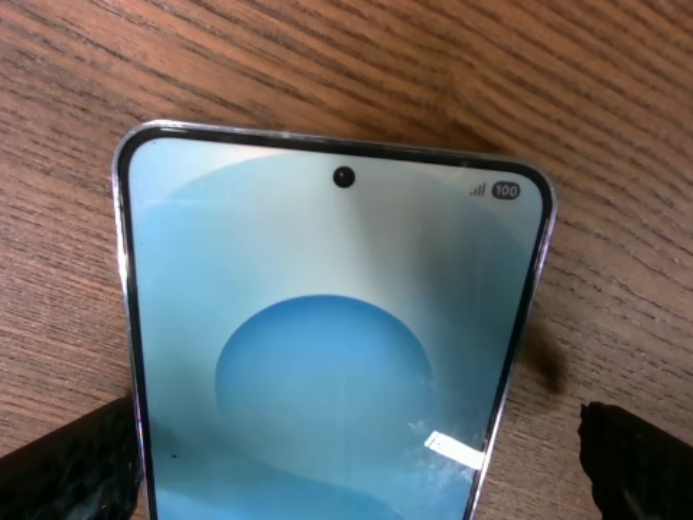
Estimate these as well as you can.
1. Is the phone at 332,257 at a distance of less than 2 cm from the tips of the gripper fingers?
No.
